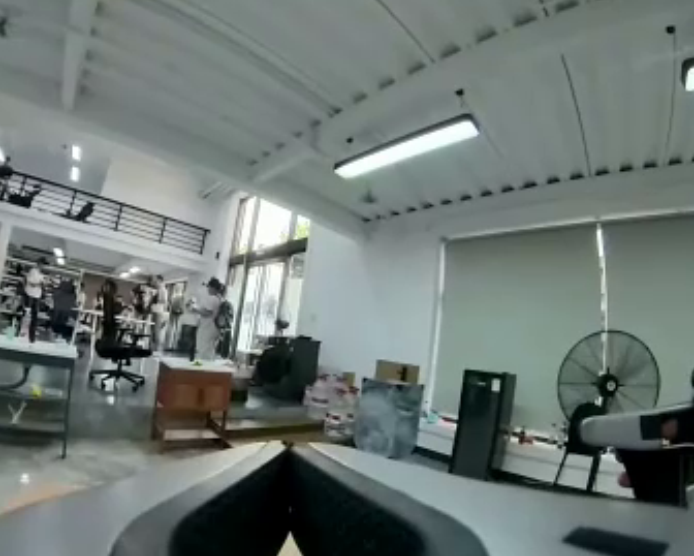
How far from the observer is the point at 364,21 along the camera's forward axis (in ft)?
5.077

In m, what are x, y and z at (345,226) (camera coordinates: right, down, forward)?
(-0.006, -0.717, 4.332)

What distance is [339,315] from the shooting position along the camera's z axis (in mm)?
4666

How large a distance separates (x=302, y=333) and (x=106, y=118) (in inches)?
160.10

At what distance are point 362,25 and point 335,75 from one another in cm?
44.9

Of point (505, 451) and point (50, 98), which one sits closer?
point (50, 98)

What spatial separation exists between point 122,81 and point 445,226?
3.688m

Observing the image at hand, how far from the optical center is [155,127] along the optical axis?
238.5 centimetres

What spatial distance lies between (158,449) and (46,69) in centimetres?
336.5

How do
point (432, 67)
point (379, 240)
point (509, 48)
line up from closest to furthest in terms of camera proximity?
point (509, 48)
point (432, 67)
point (379, 240)

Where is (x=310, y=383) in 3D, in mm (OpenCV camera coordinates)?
(-472, 1460, 4157)

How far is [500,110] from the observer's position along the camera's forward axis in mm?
2176

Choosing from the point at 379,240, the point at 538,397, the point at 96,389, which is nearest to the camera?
the point at 96,389

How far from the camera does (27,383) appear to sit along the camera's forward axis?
1.523 meters

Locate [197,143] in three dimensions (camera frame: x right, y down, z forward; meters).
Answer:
(-1.421, -1.347, 2.702)

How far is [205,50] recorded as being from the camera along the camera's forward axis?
5.623 feet

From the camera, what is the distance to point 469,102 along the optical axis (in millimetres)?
2138

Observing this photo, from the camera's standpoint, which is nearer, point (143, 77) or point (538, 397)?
point (143, 77)

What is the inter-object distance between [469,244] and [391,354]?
5.475 ft

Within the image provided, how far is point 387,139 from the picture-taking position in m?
2.678

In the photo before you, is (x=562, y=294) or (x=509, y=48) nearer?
(x=509, y=48)

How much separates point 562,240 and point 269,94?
3.192m

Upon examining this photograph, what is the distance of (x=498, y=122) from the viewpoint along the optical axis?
2.312 m
